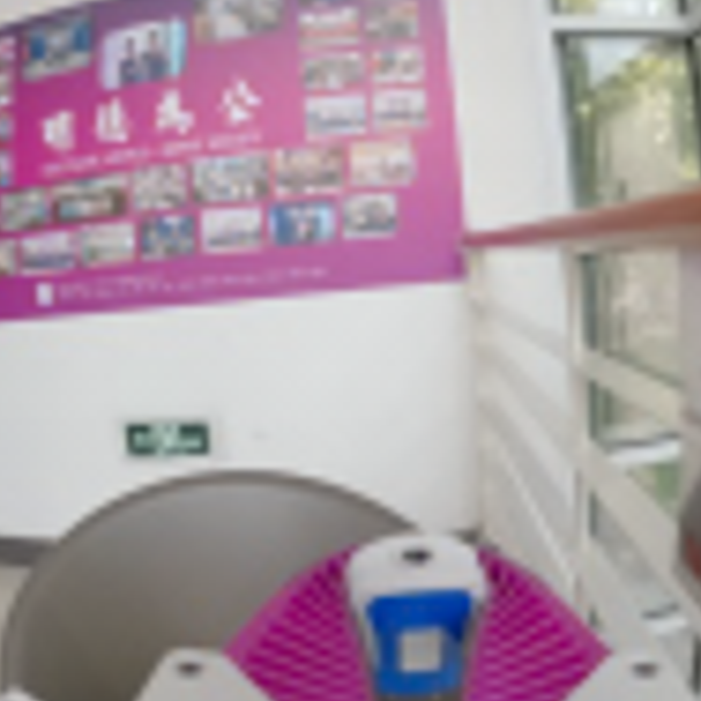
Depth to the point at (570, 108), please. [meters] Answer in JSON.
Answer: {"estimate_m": 2.17}
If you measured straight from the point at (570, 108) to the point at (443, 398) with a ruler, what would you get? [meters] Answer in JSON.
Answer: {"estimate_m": 1.15}
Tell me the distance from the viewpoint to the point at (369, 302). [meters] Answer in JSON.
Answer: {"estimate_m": 2.20}
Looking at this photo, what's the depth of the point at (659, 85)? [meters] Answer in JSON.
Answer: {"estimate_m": 2.12}
